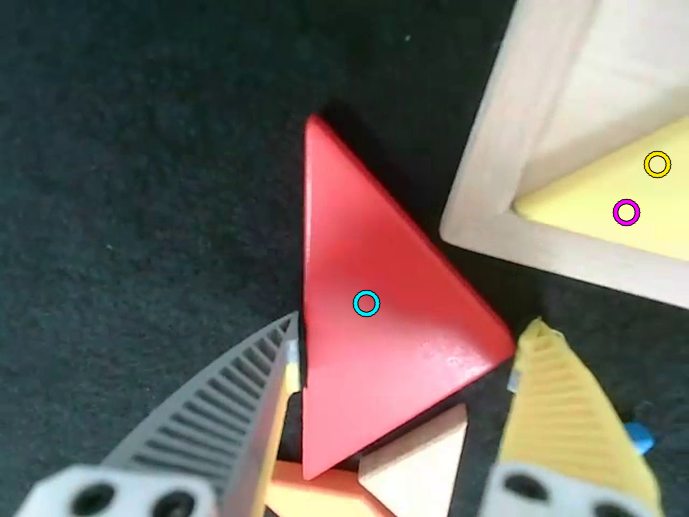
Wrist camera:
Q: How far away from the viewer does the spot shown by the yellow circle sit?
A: roughly 3.5 inches
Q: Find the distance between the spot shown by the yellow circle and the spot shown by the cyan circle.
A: roughly 2.4 inches
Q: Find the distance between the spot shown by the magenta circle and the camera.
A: roughly 3.6 inches
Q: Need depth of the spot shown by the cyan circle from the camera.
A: roughly 4.2 inches
